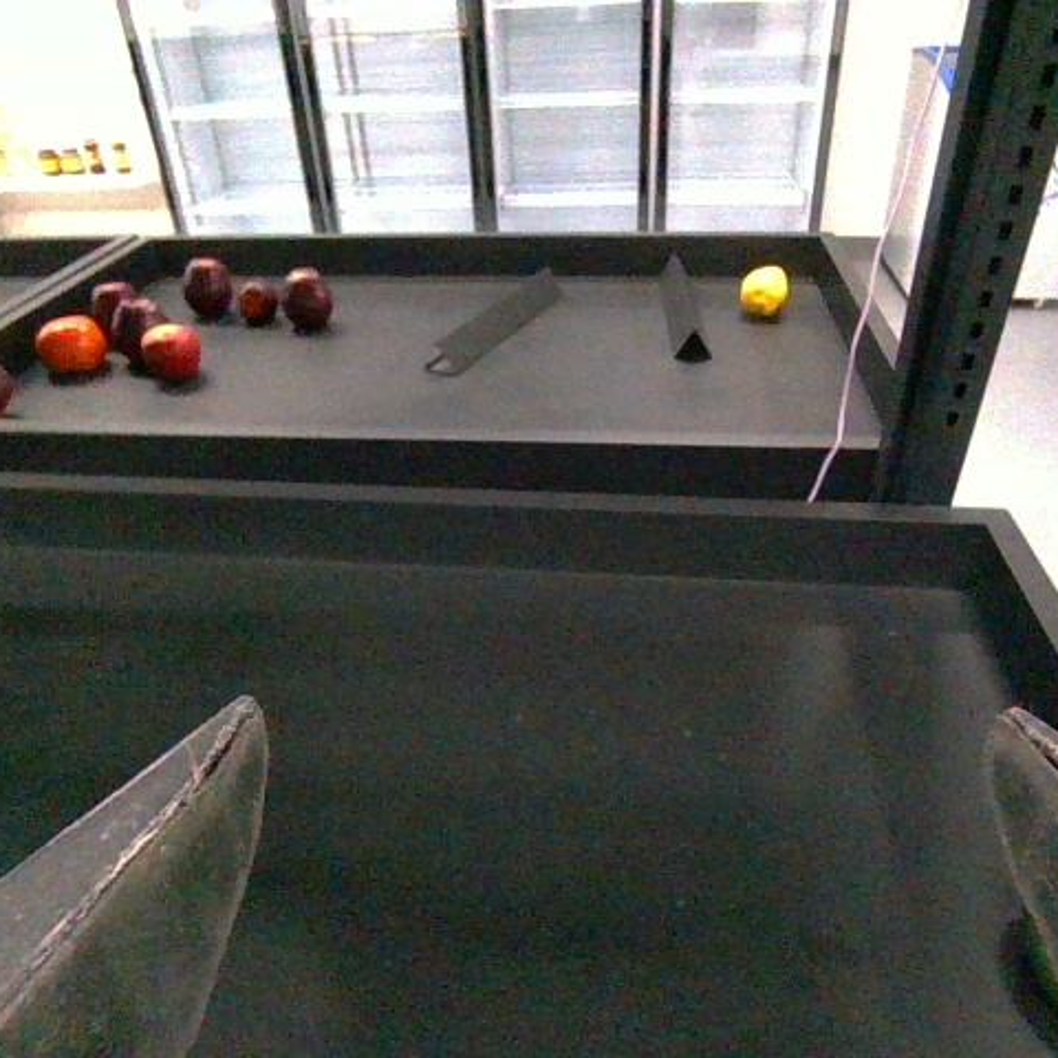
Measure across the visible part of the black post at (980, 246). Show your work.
True size ≈ 7.2 cm
Edge pixels: (924, 230), (1021, 259)
Size in pixels = √((1021 - 924)² + (259 - 230)²) = 101 px
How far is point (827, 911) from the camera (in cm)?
50.7
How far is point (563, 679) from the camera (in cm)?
67.1
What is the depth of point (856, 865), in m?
0.533
